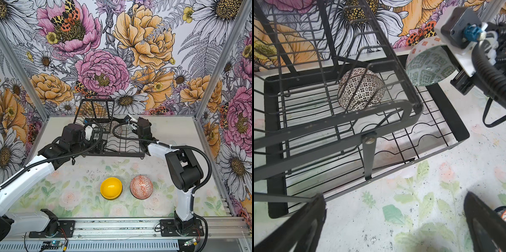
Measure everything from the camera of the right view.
Relative to where the gripper currently aims, the pale green patterned bowl at (428, 65) lies 8 cm right and 5 cm up.
The side-to-side move that centers the gripper on the black-white patterned bowl at (360, 91) is 8 cm left.
